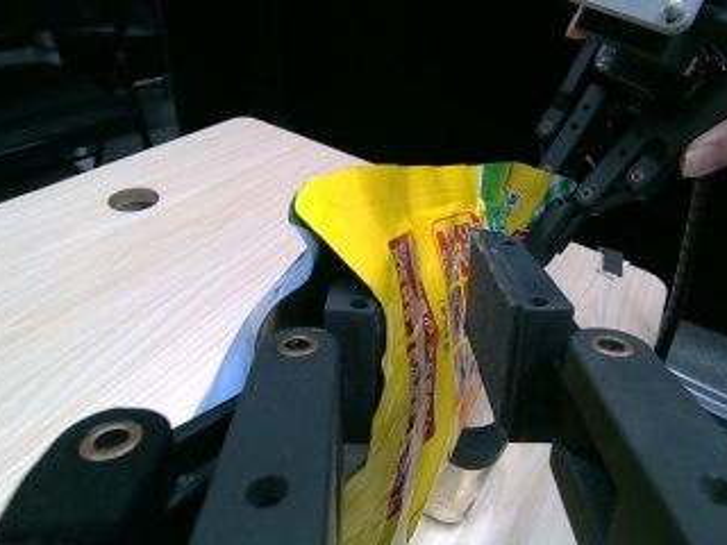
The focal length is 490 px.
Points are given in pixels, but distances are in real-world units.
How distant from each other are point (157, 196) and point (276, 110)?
105.6 centimetres

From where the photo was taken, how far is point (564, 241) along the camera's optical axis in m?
0.229

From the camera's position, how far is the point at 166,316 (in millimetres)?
405

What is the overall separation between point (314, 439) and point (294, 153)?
0.623m

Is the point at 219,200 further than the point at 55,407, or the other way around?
the point at 219,200

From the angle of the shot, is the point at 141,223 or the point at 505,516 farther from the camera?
the point at 141,223

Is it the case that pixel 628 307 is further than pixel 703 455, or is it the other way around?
pixel 628 307

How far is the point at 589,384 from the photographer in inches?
2.59

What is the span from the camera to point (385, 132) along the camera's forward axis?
1373 millimetres

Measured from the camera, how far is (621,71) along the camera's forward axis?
21.4 cm

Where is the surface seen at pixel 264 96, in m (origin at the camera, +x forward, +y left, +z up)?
(1.490, 0.292, 0.525)

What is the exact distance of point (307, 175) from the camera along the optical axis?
0.607 metres

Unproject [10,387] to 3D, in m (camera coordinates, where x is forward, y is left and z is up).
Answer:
(0.344, 0.236, -0.077)

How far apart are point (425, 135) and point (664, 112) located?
3.755ft

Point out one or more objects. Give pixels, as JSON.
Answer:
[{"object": "bag", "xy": [403, 228]}]

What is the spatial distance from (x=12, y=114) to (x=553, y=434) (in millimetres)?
1366

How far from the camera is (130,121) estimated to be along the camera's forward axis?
1229 mm

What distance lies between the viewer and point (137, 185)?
1.826 ft
